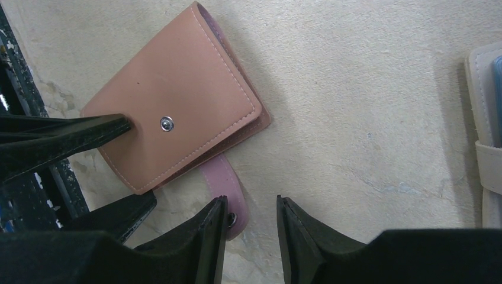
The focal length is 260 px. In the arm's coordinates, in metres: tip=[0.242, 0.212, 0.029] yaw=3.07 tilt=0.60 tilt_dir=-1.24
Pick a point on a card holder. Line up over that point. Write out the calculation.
Card holder: pixel (182, 91)
Spot straight below the gripper: (261, 192)
Offset right in the picture ≈ -0.038 m
Offset up in the picture ≈ 0.065 m
Picture right, in the arm's axes = (cos(yaw), sin(yaw)) = (cos(3.07), sin(3.07)) = (-0.997, 0.072)
Picture up, in the arm's axes = (-sin(yaw), cos(yaw)) = (-0.072, -0.997)
Move = offset right · picture right + offset up · picture up = -0.038 · (-0.997, 0.072) + 0.065 · (-0.072, -0.997) = (0.033, -0.068) m
Goal = tip + move = (0.242, 0.212) + (0.033, -0.068) = (0.275, 0.144) m
Distance to move = √(0.033² + (-0.068)²) = 0.076 m
Lined up already (within 0.02 m)? 0.076 ≥ 0.02, so no
